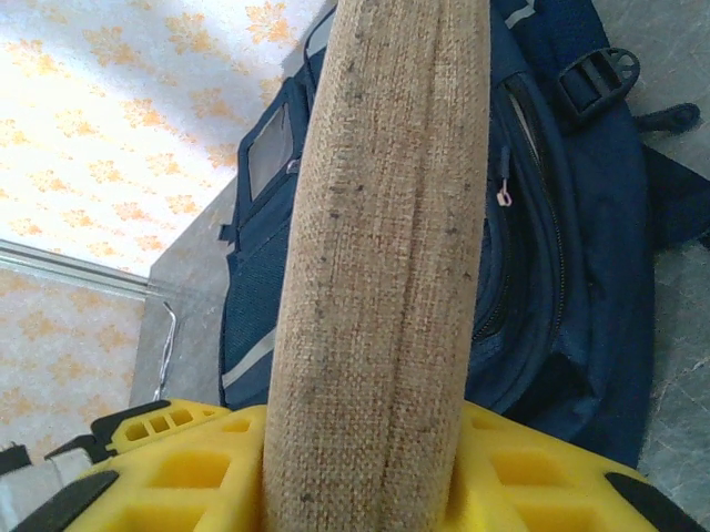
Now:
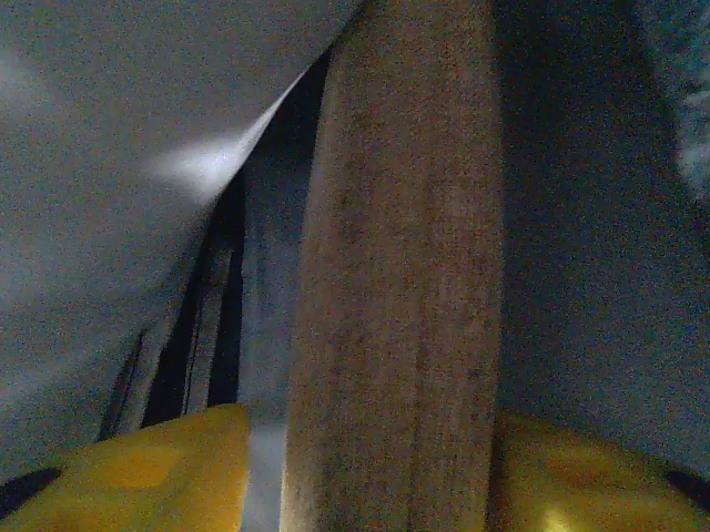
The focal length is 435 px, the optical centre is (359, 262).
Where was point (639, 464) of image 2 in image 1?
on the gripper
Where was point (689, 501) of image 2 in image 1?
on the gripper
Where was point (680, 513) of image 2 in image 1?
on the gripper
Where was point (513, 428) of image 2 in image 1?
on the gripper
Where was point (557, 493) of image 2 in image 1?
on the gripper
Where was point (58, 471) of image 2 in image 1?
on the gripper
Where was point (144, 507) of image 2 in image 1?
on the gripper
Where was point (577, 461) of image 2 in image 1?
on the gripper
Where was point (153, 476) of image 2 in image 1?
on the gripper
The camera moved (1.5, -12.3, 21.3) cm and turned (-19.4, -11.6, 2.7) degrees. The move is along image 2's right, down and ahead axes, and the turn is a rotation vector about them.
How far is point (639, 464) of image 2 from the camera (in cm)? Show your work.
Match in image 1: it moves with the camera, so can't triangulate
Depth ≈ 6.5 cm
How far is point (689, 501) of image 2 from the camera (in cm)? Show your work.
Match in image 1: it moves with the camera, so can't triangulate
Depth ≈ 5.7 cm
